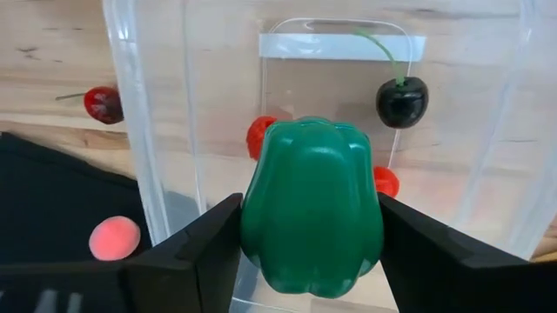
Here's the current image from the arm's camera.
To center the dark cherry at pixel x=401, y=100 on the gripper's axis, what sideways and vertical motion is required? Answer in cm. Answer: 4.5 cm right, 3.5 cm up.
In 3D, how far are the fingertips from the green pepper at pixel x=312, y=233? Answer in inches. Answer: 1.2 in.
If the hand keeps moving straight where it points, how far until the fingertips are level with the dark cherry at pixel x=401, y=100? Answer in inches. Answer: 1.5 in.
